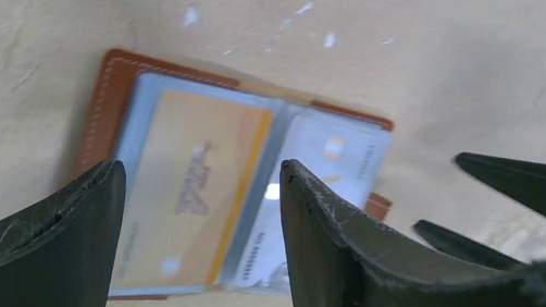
What would the gold card measure tip to tip?
Answer: Best guess, 85 millimetres.
For this image, determine the depth of the gold card.
Answer: About 191 millimetres from the camera.
